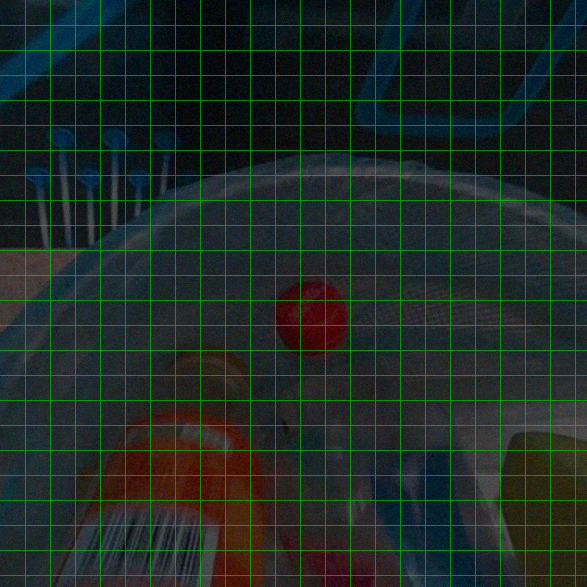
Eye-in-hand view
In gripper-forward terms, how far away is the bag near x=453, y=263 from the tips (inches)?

I'd say 6.1 in.

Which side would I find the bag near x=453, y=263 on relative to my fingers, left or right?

Going by the photo, right.

